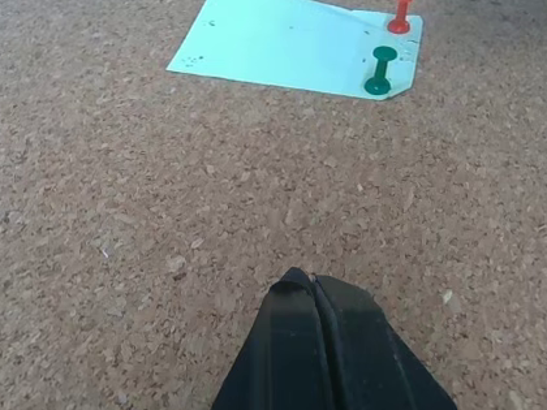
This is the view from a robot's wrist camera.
(1) Guess how far the green pushpin at pixel 380,69 is from the lens. Answer in a sentence.
Solution: Seen from the camera, the green pushpin at pixel 380,69 lies at a depth of 161 mm.
(2) Guess how far the red pushpin at pixel 403,11 is from the lens. Answer in a sentence.
Solution: Seen from the camera, the red pushpin at pixel 403,11 lies at a depth of 183 mm.
(3) Guess how far the spot at pixel 345,363 is from the lens. Answer in a sentence.
Solution: Seen from the camera, the spot at pixel 345,363 lies at a depth of 69 mm.
(4) Guess how far the spot at pixel 249,339 is from the lens. Answer in a sentence.
Solution: Seen from the camera, the spot at pixel 249,339 lies at a depth of 81 mm.
(5) Guess how far the spot at pixel 434,132 is from the lens. Answer in a sentence.
Solution: Seen from the camera, the spot at pixel 434,132 lies at a depth of 145 mm.
(6) Guess how far the spot at pixel 459,401 is from the lens. Answer in a sentence.
Solution: Seen from the camera, the spot at pixel 459,401 lies at a depth of 92 mm.
(7) Which one is closer up, the spot at pixel 529,198 or the spot at pixel 265,3? Answer in a sentence.
Solution: In the depth comparison of the spot at pixel 529,198 and the spot at pixel 265,3, the closer one is the spot at pixel 529,198.
